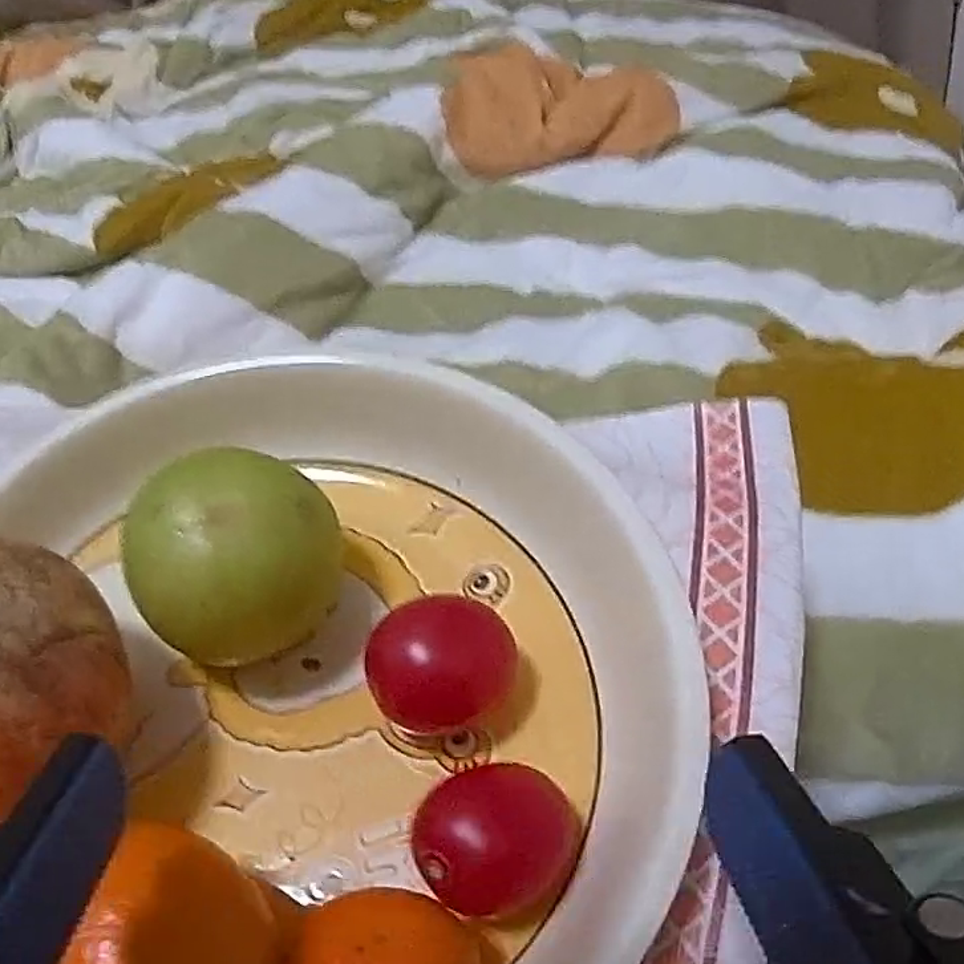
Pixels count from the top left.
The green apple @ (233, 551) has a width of 0.050m.
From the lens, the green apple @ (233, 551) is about 0.167m away.
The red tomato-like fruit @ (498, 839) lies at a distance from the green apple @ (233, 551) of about 0.079m.
